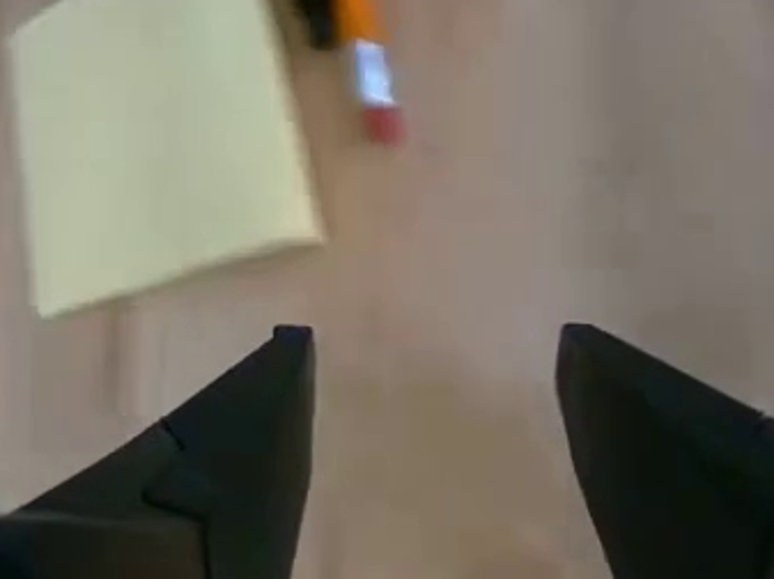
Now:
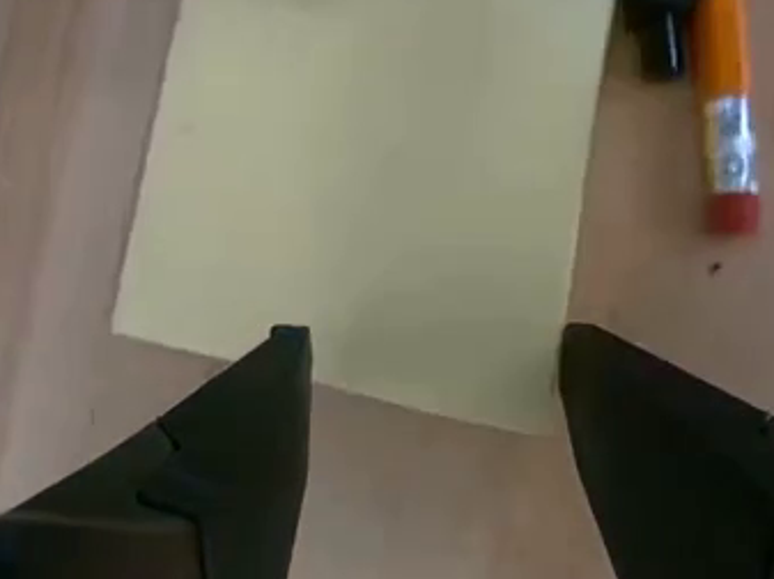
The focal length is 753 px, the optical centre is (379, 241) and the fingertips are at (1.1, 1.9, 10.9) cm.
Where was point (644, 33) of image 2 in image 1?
[312, 17]
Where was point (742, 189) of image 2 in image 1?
[387, 105]
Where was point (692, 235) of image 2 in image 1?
[364, 145]
